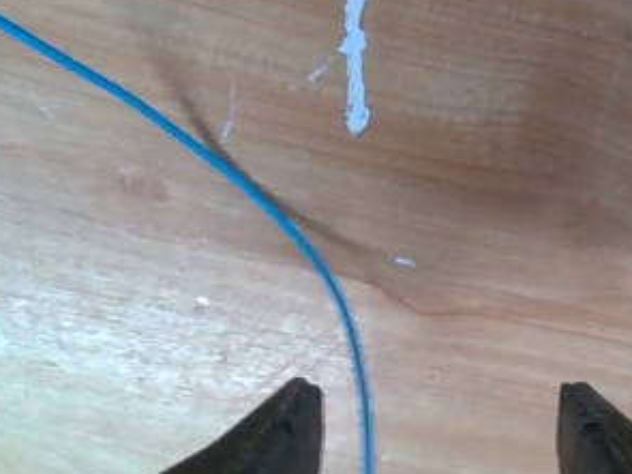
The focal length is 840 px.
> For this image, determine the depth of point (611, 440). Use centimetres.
10.7 centimetres
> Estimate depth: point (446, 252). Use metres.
0.170 metres
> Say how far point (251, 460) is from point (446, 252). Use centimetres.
7.8 centimetres
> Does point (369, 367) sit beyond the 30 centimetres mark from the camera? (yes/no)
No
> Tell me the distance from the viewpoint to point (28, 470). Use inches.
7.7 inches
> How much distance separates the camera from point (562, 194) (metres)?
0.164 metres
